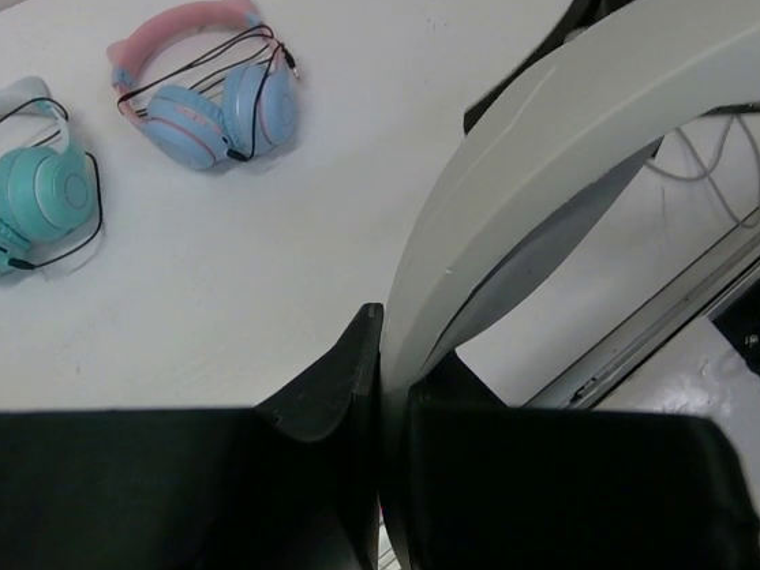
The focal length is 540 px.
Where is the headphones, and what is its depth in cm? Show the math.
Position in the image: (198, 131)
Endpoints: (119, 104), (295, 64)
Size in the image = √((295 - 119)² + (104 - 64)²) = 180 px
Real size ≈ 18.2 cm
Depth = focal length · real size / size in the image = 540 · 18.2 / 180 = 54.6 cm
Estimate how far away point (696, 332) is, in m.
0.533
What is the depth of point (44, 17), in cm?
60.8
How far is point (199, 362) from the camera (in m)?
0.495
